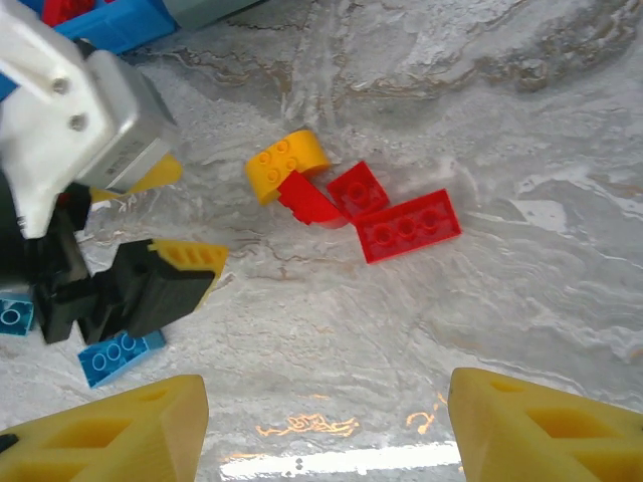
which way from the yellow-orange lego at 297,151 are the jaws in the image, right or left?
right
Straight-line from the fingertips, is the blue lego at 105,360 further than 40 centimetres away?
no
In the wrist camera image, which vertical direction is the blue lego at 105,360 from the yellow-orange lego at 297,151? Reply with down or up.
down
